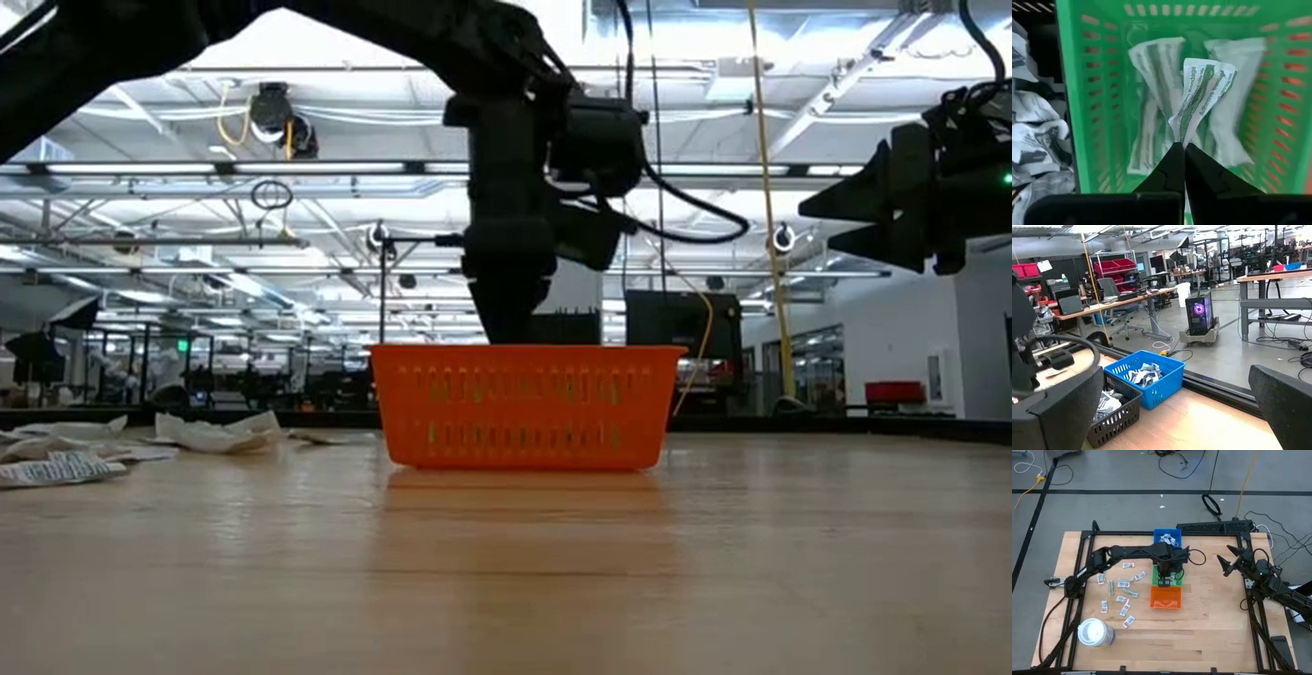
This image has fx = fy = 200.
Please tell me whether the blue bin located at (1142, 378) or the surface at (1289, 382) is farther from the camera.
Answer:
blue bin located at (1142, 378)
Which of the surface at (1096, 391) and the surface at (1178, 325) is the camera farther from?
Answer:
surface at (1178, 325)
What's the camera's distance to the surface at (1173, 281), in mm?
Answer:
4177
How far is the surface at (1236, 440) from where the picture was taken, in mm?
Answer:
293
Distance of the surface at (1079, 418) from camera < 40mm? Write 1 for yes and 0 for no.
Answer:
0
